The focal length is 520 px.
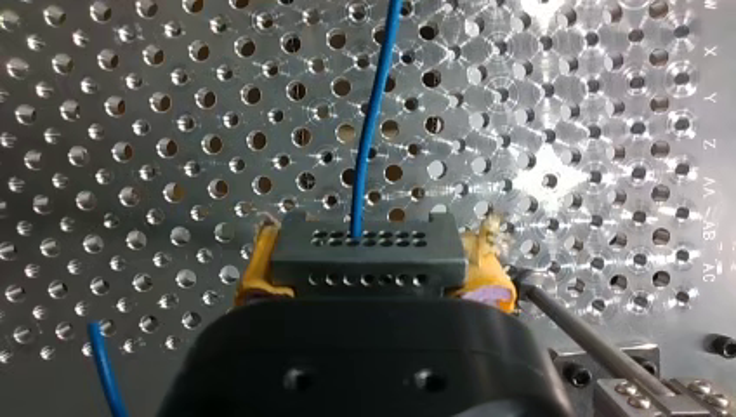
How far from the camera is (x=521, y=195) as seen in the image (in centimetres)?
24.1

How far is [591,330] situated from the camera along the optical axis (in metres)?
0.19

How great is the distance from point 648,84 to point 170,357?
0.25 meters

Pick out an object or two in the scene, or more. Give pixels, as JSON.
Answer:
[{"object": "black connector", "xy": [365, 249]}]

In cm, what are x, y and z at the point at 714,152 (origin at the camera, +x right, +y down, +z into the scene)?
(15.9, -3.3, 24.2)

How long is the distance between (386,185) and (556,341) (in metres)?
0.11

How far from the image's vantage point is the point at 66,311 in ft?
0.81

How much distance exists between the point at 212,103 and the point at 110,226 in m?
0.07

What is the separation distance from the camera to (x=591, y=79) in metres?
0.23

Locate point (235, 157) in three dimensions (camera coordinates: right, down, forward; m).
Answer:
(-0.061, -0.030, 0.237)

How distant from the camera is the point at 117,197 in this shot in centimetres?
23.9

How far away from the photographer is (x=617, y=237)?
0.807ft

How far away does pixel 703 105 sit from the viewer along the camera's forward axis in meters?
0.24

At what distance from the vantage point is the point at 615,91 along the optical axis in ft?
0.77

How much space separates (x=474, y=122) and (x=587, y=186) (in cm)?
6.0
